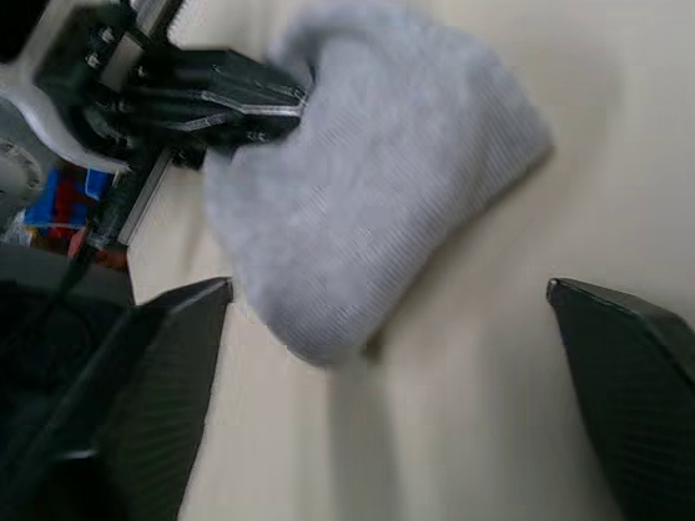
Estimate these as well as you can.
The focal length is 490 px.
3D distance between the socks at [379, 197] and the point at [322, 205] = 2 centimetres.
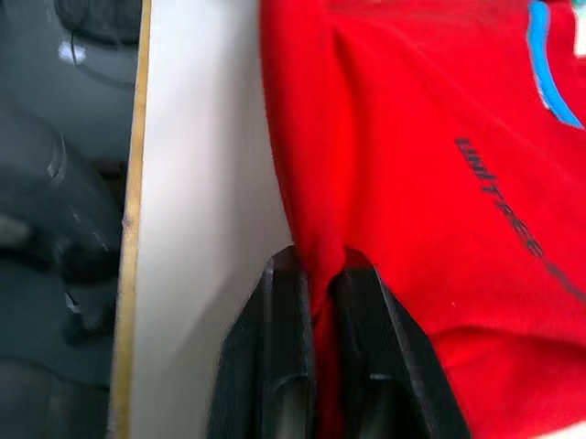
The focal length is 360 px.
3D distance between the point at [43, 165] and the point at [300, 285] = 39 centimetres.
